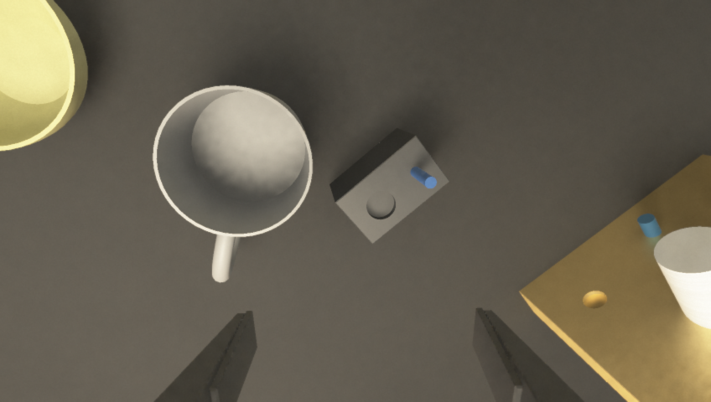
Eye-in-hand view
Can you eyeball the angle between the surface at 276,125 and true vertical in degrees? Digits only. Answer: 90
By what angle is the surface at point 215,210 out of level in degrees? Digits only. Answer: 89
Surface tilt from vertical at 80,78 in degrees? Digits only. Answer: 8
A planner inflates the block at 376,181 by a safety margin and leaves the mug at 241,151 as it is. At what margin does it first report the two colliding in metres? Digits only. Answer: 0.02
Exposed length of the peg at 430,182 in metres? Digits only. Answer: 0.03
